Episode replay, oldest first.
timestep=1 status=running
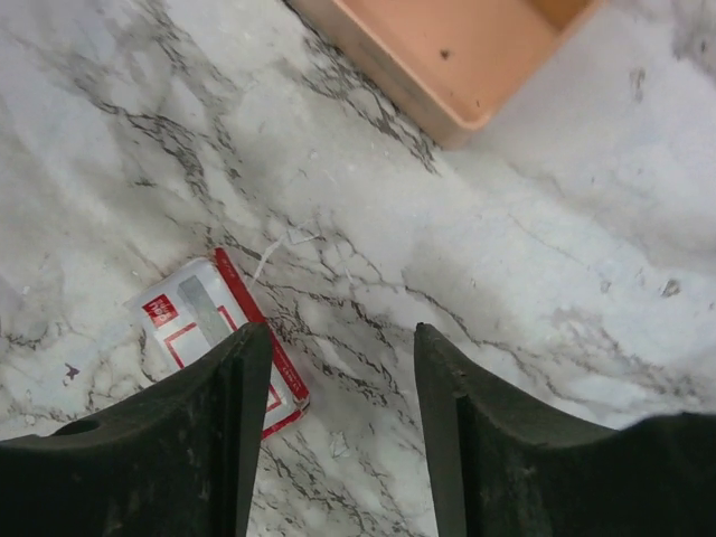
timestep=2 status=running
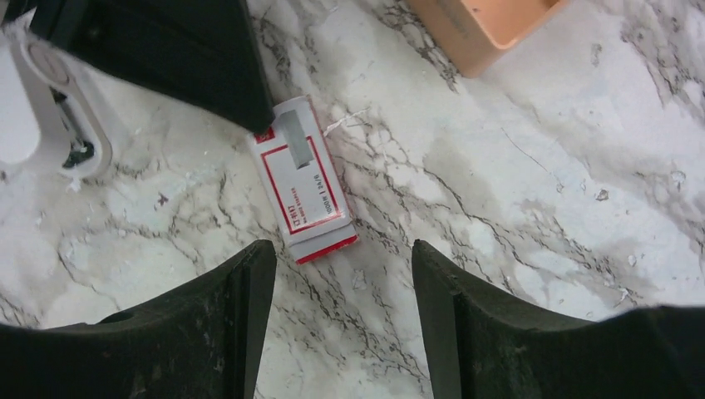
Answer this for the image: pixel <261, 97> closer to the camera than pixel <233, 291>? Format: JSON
{"result": false}
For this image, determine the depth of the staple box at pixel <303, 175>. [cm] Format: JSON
{"result_cm": 18.0}
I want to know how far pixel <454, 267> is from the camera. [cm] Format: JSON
{"result_cm": 11.0}
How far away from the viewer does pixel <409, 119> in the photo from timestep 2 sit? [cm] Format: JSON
{"result_cm": 19.6}
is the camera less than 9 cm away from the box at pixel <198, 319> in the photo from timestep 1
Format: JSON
{"result": false}
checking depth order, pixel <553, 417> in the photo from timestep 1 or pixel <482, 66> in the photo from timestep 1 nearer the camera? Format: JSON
{"result": "pixel <553, 417> in the photo from timestep 1"}
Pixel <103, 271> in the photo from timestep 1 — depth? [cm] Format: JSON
{"result_cm": 19.5}
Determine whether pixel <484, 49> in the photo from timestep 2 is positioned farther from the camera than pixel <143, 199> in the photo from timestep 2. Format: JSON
{"result": false}
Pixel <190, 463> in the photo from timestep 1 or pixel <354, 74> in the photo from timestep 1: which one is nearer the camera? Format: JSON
{"result": "pixel <190, 463> in the photo from timestep 1"}
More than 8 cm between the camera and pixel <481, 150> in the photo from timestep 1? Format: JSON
{"result": true}
